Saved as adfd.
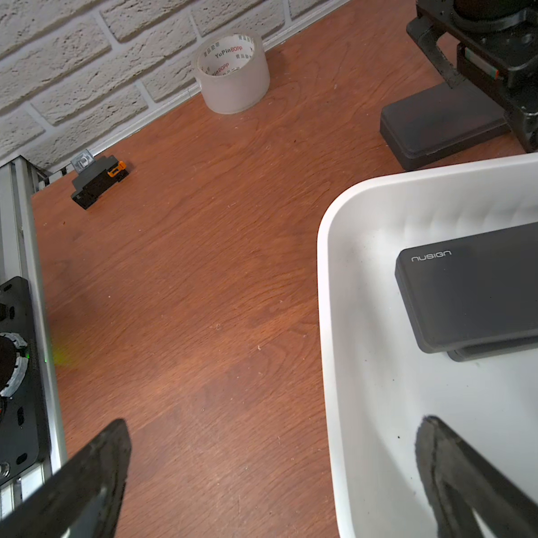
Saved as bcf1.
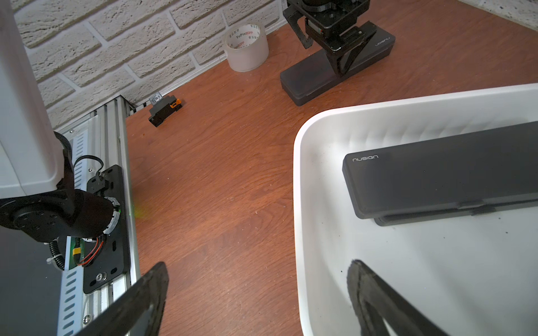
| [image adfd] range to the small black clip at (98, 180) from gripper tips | 40 centimeters |
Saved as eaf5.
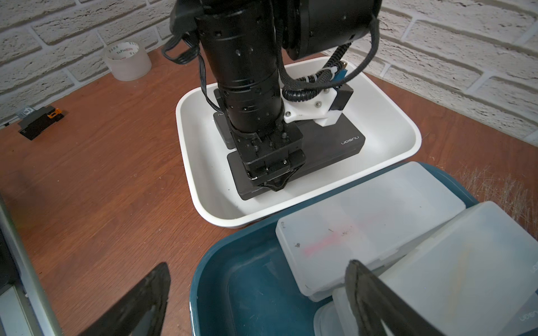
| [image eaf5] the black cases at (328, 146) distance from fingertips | 23 centimeters |
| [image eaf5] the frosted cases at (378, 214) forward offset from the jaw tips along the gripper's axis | 10 centimeters |
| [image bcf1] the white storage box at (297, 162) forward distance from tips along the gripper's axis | 13 centimeters |
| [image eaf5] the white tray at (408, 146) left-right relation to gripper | right |
